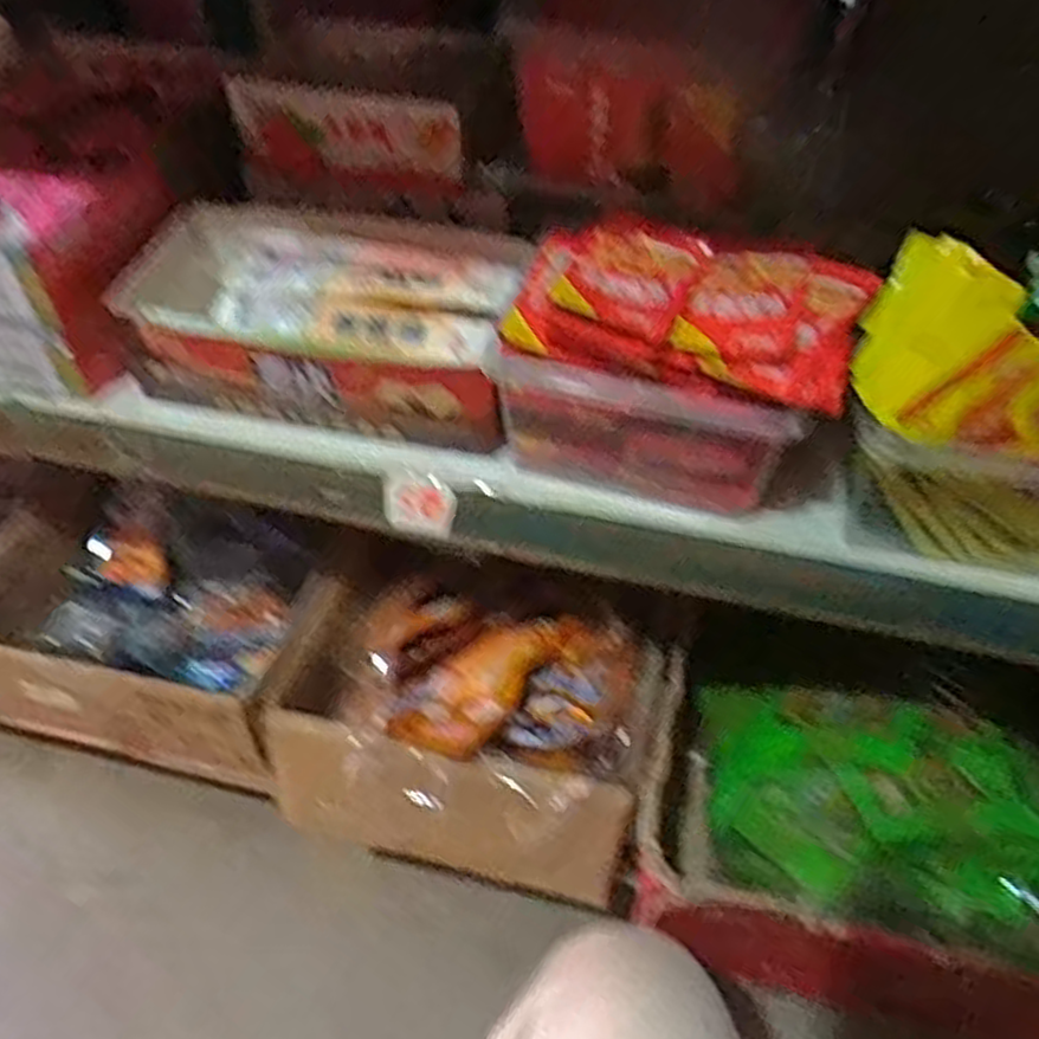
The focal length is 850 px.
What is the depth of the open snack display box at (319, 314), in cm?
59.8
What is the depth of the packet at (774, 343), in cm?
48.6
